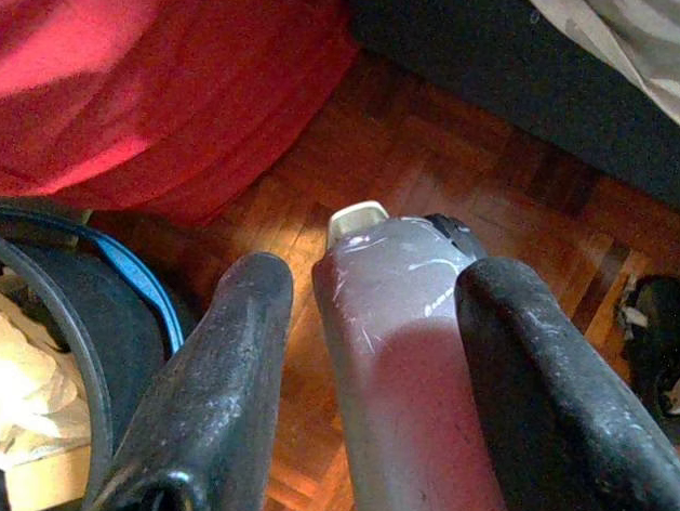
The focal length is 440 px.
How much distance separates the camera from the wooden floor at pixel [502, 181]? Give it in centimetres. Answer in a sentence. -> The camera is 54.8 cm from the wooden floor at pixel [502, 181].
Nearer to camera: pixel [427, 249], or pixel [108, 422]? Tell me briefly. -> Should be pixel [427, 249].
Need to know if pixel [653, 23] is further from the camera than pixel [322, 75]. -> No.
